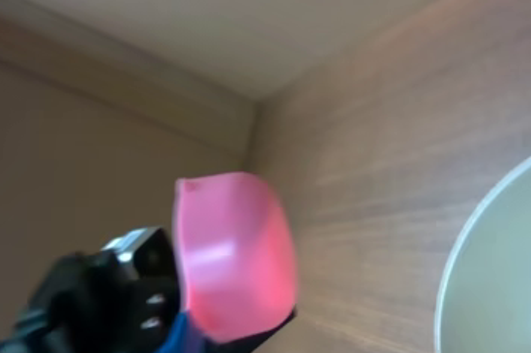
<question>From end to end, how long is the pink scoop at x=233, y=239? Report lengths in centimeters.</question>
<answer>About 6.7 cm.</answer>
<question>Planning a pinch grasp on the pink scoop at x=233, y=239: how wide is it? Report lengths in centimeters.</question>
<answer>The pink scoop at x=233, y=239: about 4.6 cm.</answer>
